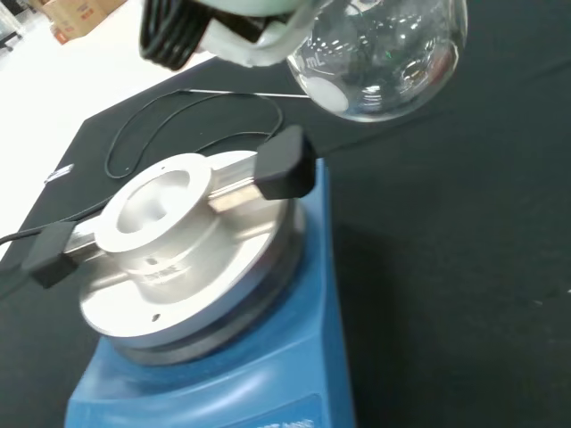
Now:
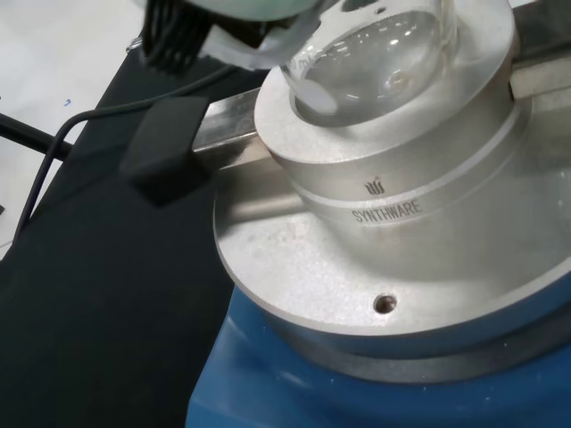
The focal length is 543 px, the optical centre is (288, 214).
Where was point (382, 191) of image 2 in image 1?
[156, 262]
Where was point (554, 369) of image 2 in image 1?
[246, 341]
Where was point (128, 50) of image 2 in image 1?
[46, 182]
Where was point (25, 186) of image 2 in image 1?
out of view
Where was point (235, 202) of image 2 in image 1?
[93, 280]
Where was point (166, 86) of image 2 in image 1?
[73, 209]
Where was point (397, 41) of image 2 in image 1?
[168, 186]
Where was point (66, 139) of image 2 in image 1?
out of view
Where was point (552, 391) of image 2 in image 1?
[243, 352]
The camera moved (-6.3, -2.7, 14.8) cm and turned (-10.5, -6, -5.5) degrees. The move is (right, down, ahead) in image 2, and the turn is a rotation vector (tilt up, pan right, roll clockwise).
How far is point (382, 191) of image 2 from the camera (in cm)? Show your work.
Match in image 1: (156, 262)
Lens distortion: small
Without the rotation = (156, 262) rotated by (10.5, 6, 5.5) degrees = (216, 152)
Shift in x = 216 − 382 = -166 px
Pixels from centre = 216 − 288 = -72 px
Depth = (focal length × move right − pixels from centre × move ahead) / shift = (543 × (-6.3) − (-72) × 14.8) / (-166) = (-3420.9 − (-1065.6)) / (-166) = -2355.3 / (-166) = 14.2 cm
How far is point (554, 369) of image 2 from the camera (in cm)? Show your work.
Match in image 1: (246, 341)
Lens distortion: small
Without the rotation = (246, 341) rotated by (10.5, 6, 5.5) degrees = (296, 237)
Shift in x = 296 − 554 = -258 px
Pixels from centre = 296 − 288 = 8 px
Depth = (focal length × move right − pixels from centre × move ahead) / shift = (543 × (-6.3) − 8 × 14.8) / (-258) = (-3420.9 − 118.4) / (-258) = -3539.3 / (-258) = 13.7 cm
